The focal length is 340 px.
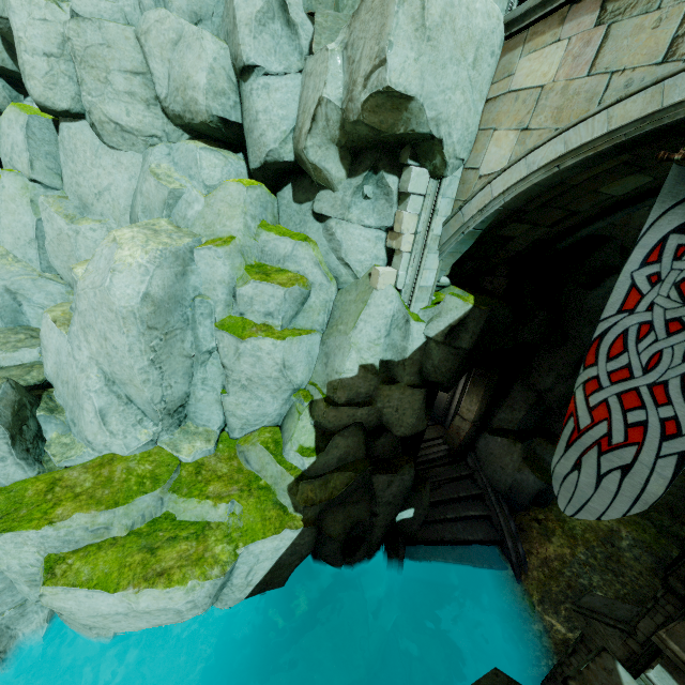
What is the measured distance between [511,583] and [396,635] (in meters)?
3.86

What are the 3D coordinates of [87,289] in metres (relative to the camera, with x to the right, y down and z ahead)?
(-5.30, -1.10, 7.12)

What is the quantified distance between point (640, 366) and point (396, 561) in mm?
8865

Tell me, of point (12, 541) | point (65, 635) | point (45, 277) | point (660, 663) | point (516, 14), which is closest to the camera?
point (660, 663)

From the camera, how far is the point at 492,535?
37.1 feet

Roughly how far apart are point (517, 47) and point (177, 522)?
38.6ft

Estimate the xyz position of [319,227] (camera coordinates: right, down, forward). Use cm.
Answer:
(-59, -295, 878)

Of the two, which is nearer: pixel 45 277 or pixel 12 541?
pixel 12 541

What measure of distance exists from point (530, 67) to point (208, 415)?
33.5 ft

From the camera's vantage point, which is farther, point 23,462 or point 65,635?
point 65,635

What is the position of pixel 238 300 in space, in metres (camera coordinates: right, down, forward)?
(-2.60, -1.05, 8.52)

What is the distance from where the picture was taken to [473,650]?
29.5 ft

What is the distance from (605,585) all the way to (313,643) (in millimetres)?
8483

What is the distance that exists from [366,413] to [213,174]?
7.33 metres

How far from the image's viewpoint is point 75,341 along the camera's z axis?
7754 mm

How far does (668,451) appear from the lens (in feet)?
14.4

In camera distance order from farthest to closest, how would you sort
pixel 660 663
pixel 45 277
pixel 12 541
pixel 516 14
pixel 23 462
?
pixel 45 277 → pixel 23 462 → pixel 12 541 → pixel 516 14 → pixel 660 663

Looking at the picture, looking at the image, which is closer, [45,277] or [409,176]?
[409,176]

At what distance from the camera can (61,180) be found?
35.4 ft

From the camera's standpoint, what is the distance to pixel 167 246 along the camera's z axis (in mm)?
7574

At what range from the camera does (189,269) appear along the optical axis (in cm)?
820

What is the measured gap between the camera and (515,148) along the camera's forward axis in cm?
617

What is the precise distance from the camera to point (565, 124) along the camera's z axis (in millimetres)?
5402
